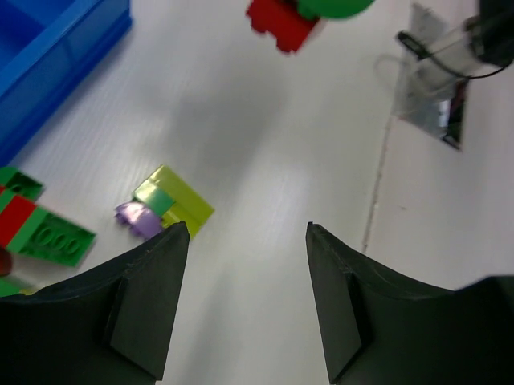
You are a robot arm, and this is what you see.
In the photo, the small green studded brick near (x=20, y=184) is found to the left of the gripper.
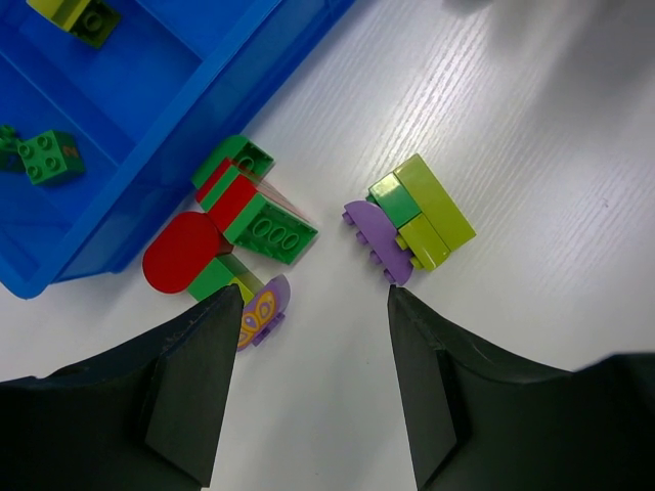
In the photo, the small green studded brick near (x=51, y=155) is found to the left of the gripper.
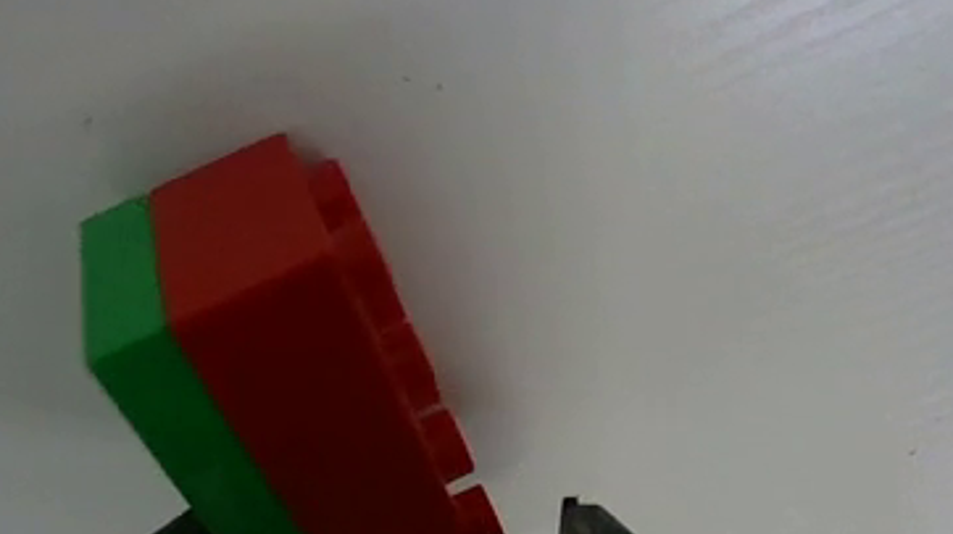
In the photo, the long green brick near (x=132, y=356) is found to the left of the gripper.
